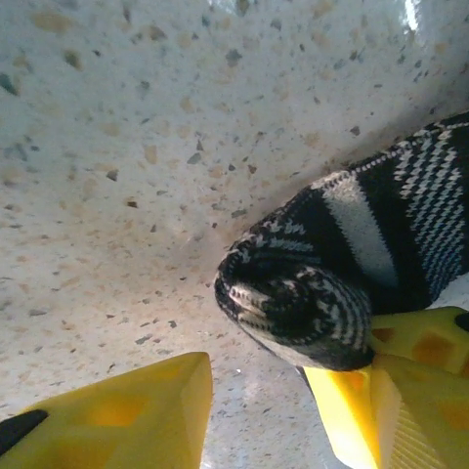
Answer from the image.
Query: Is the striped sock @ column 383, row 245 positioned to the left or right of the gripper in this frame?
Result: right
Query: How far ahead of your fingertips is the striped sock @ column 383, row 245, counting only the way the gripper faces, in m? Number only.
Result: 0.031
